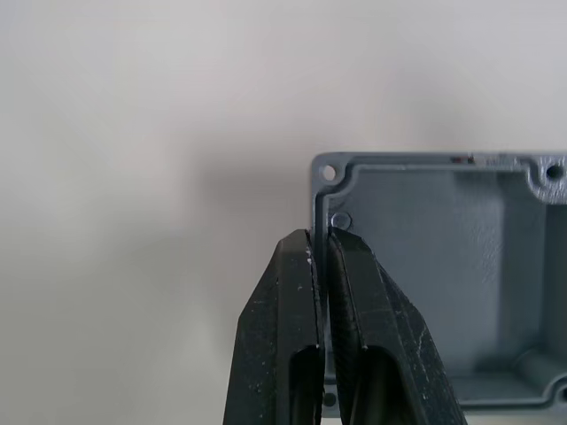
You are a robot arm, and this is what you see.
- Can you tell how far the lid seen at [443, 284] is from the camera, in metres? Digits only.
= 0.101
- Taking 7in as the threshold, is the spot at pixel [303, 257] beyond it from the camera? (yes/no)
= no
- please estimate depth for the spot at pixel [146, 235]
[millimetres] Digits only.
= 121
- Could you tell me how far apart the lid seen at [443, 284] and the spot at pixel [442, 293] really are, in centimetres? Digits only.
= 0.3
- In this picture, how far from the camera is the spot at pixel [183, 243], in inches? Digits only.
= 4.8
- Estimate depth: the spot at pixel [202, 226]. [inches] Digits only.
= 4.9
